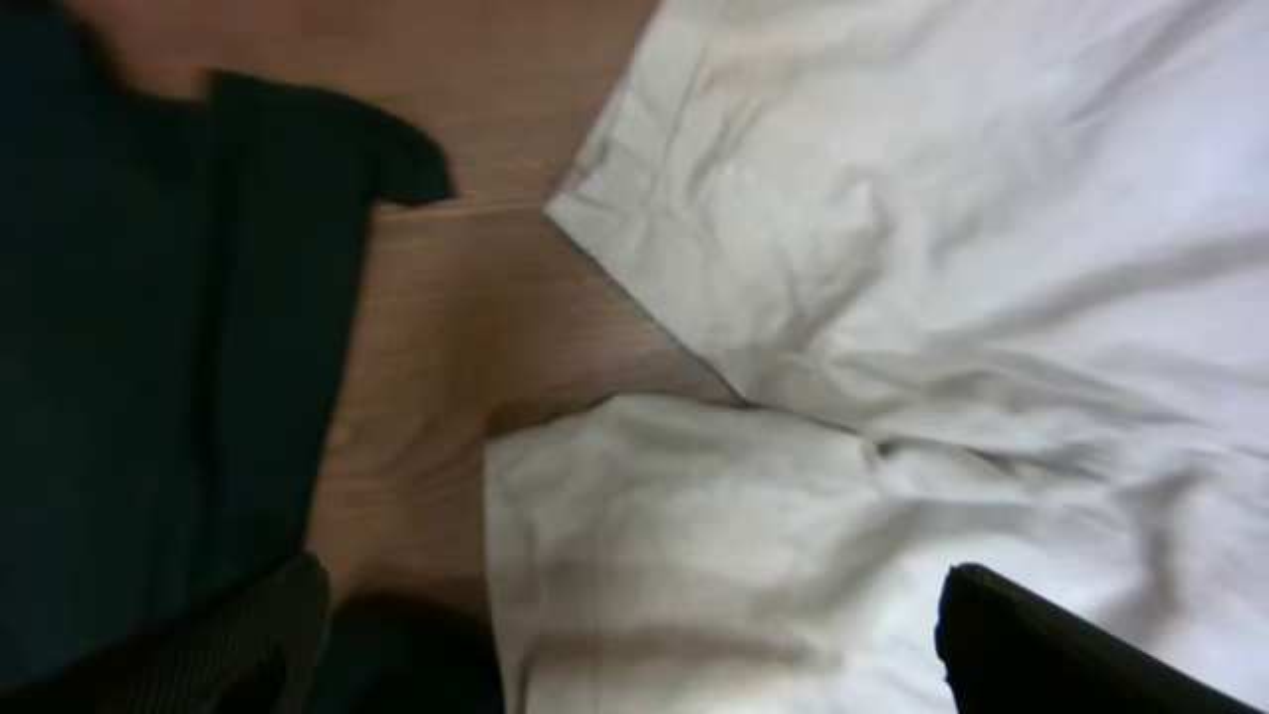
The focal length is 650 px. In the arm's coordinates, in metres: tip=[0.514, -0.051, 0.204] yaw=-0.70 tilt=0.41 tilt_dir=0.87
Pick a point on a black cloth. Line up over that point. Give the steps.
Black cloth: at (187, 207)
Where the gripper would land: (632, 410)
Error right in the picture ≈ -0.193 m
Error up in the picture ≈ 0.087 m
Picture right, in the arm's axes = (cos(yaw), sin(yaw)) = (cos(-0.70), sin(-0.70)) = (0.765, -0.644)
Picture up, in the arm's axes = (-sin(yaw), cos(yaw)) = (0.644, 0.765)
Move = error right × picture right + error up × picture up = -0.193 × (0.765, -0.644) + 0.087 × (0.644, 0.765) = (-0.092, 0.191) m
Target = tip + move = (0.514, -0.051) + (-0.092, 0.191) = (0.422, 0.140) m
Distance to move = √((-0.092)² + 0.191²) = 0.212 m
Lined up already (within 0.02 m)? 0.212 ≥ 0.02, so no
